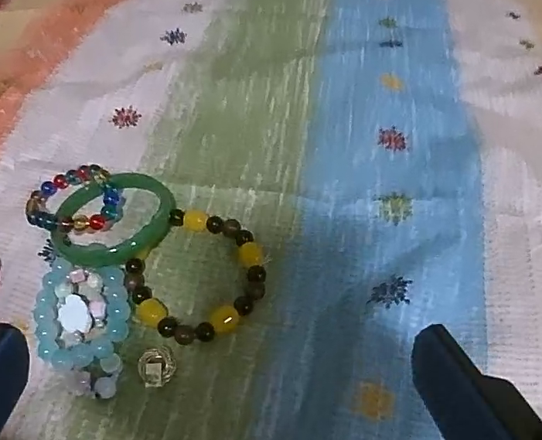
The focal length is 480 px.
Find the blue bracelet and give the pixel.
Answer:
(84,311)

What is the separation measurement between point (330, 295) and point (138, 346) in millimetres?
101

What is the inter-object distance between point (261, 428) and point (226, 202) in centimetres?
13.5

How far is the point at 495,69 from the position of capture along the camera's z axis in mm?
365

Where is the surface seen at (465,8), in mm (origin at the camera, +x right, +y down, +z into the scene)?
(209, -217, 434)

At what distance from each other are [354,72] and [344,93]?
0.030m

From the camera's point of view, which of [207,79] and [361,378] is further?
[207,79]

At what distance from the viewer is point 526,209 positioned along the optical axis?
27.0cm

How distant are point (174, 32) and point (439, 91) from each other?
239mm

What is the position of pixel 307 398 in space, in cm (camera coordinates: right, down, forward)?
(1.8, 8.2, 20.8)

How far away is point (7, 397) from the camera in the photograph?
0.088m

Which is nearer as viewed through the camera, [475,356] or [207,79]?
[475,356]

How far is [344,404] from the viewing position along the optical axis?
20.4cm

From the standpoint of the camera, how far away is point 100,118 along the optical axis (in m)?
0.333

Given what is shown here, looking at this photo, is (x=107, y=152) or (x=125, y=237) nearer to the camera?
(x=125, y=237)

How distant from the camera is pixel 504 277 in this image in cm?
24.3

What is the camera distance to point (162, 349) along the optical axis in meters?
0.225

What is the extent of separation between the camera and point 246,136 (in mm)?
318
